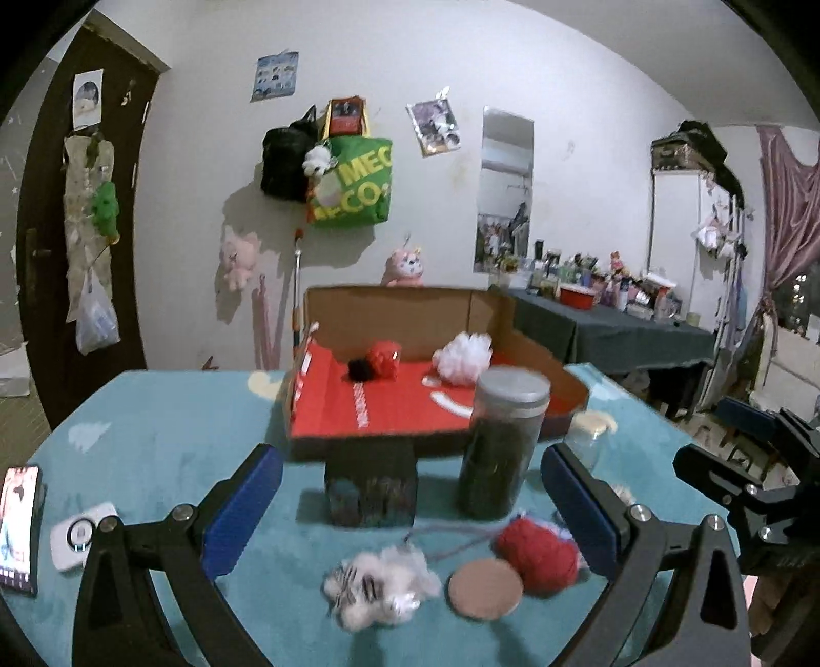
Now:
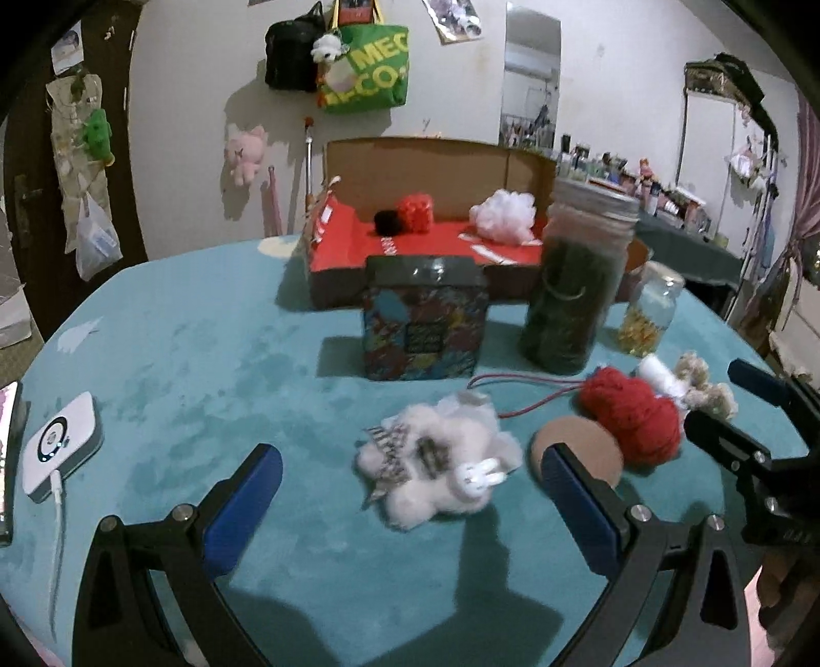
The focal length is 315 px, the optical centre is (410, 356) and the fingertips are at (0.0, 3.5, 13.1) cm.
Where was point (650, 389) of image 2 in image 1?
[552, 536]
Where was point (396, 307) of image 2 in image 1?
[349, 488]
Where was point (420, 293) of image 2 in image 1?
[366, 480]
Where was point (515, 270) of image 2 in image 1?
[456, 434]
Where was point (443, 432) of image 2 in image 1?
[379, 574]
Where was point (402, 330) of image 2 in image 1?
[355, 502]
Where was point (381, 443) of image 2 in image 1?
[339, 577]
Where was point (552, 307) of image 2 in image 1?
[473, 478]
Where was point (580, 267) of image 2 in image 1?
[496, 446]
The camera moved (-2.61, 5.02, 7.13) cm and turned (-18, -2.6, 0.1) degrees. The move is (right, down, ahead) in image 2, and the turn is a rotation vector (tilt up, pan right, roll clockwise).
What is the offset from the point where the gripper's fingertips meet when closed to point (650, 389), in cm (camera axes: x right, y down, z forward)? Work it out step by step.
Same point in image 1: (552, 536)
Lens distortion: too large to triangulate
Depth ≈ 14.7 cm
Right of the camera ≈ 14.3 cm
Down from the camera ≈ 2.0 cm
Offset = (right, down, depth) - fingertips = (14.3, 2.0, 14.7) - (0.0, 3.5, 13.1) = (14.3, -1.5, 1.6) cm
Between the fingers? no
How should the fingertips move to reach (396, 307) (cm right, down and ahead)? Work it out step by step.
Same point in image 1: (349, 488)
Lens distortion: too large to triangulate
Depth ≈ 16.0 cm
Right of the camera = (x - centre x) × depth / focal length = (396 - 410) × 16.0 / 315 = -0.7 cm
Down from the camera = (y - centre y) × depth / focal length = (307 - 356) × 16.0 / 315 = -2.5 cm
Offset = (right, down, depth) - fingertips = (-0.7, -2.5, 16.0) - (0.0, 3.5, 13.1) = (-0.7, -6.0, 2.9) cm
Between the fingers? no
